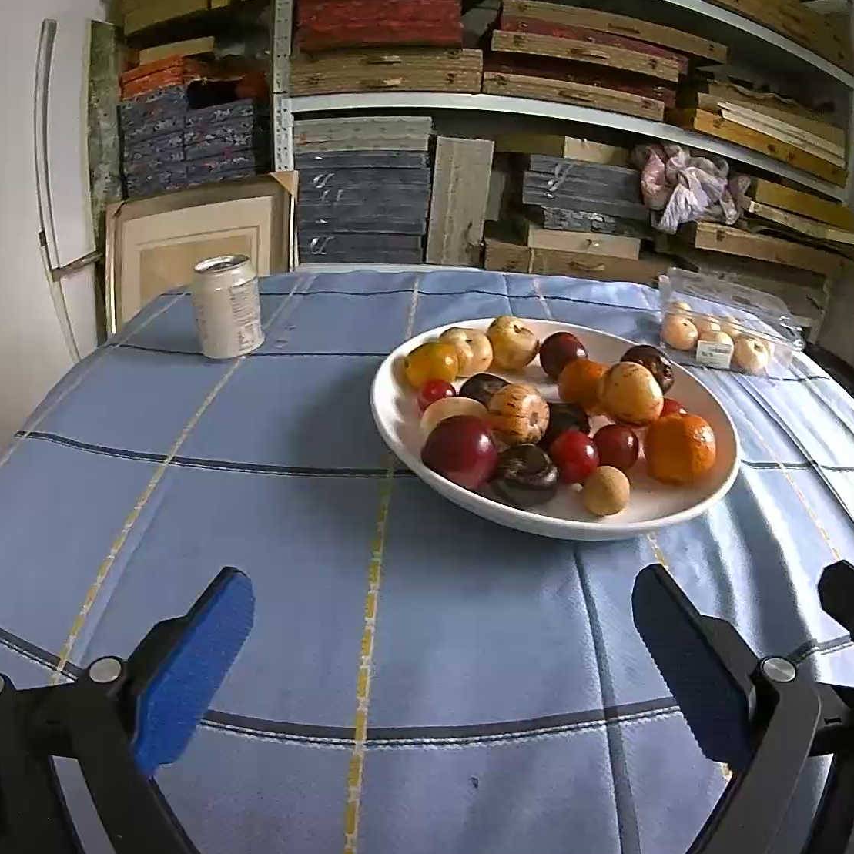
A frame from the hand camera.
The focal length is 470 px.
Would nudging the dark red apple rightward in the camera's view give it more room from the big orange at (679, 447)?
Answer:
no
If the big orange at (679, 447) were pushed sideways toward the image's nearest edge, would it go right or left?
Answer:
right
